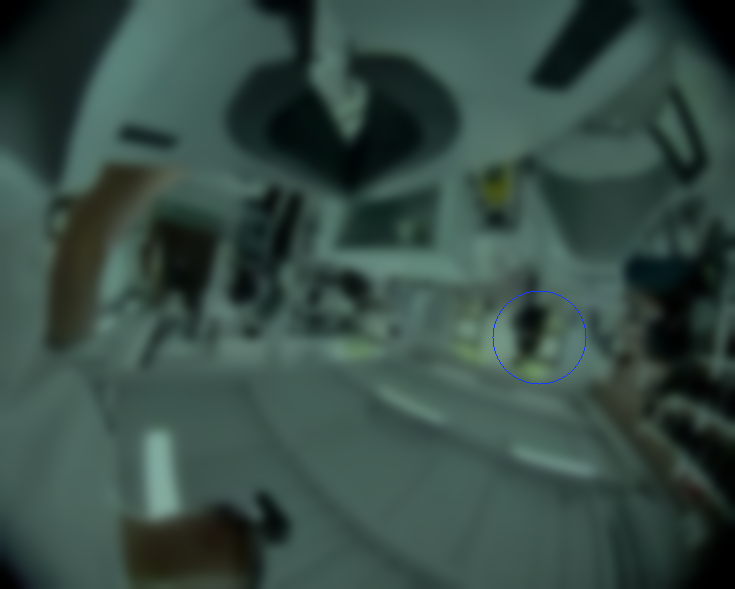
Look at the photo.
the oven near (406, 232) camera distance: 0.62 m
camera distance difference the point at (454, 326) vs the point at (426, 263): 4.82 m
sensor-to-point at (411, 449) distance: 2.20 m
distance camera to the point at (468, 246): 0.48 m
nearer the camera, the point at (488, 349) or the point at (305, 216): the point at (305, 216)
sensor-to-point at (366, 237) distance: 0.68 m
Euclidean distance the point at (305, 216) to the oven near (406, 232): 2.66 m
